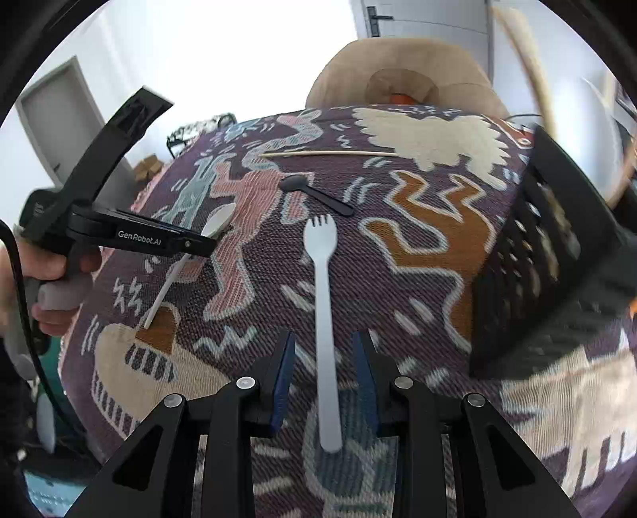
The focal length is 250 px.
Prompt: Which has the larger depth value, the point at (419, 246) or the point at (528, 290)?
A. the point at (528, 290)
B. the point at (419, 246)
Response: B

Prompt: How much is the distance from the point at (419, 246) to the point at (134, 181)?
A. 1074 centimeters
B. 292 centimeters
C. 560 centimeters
Response: B

Prompt: How far from the point at (504, 196) is the point at (154, 256)?
A. 40 centimeters
B. 28 centimeters
Response: A

Prompt: In terms of distance from the camera, does the point at (134, 181) exceed the point at (154, 256)?
A. No
B. Yes
Response: B

Prompt: Next: depth of the point at (432, 131) minus depth of the point at (384, 369).
A. 83 centimeters
B. 21 centimeters
C. 11 centimeters
D. 42 centimeters
Response: B

